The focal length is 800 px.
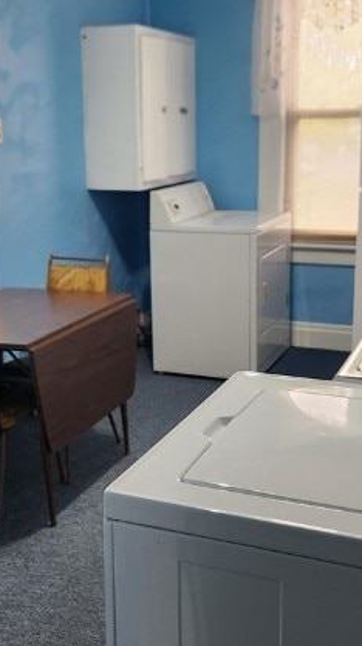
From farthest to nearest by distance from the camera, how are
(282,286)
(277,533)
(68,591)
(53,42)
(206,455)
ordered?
(282,286), (53,42), (68,591), (206,455), (277,533)

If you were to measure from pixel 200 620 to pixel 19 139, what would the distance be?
3039 mm

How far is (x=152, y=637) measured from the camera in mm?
1072

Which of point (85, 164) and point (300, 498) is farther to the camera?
point (85, 164)

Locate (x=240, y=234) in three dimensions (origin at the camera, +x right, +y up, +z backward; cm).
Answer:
(31, 46, -412)

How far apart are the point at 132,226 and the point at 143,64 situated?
3.61ft

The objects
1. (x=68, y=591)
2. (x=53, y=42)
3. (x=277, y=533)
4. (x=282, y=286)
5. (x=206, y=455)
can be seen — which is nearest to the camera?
(x=277, y=533)

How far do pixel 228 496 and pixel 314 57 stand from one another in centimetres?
393

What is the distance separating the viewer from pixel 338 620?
0.96 metres

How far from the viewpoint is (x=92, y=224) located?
4.44m

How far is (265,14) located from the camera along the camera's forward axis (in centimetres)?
448

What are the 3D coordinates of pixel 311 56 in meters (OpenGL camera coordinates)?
(0.74, 1.52, -4.48)

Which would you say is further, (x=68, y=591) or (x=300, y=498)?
(x=68, y=591)

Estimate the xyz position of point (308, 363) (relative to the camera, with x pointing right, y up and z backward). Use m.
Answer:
(0.73, -0.23, -4.59)

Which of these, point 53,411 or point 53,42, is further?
point 53,42

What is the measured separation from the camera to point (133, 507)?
3.43 ft

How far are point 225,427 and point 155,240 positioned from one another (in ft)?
10.4

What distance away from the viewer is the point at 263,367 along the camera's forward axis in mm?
4386

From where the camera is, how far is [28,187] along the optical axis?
12.5ft

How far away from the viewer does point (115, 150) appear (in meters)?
4.26

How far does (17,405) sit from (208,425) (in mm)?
1742

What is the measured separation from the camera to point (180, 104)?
4655 mm

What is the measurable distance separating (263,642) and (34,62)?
3.32m
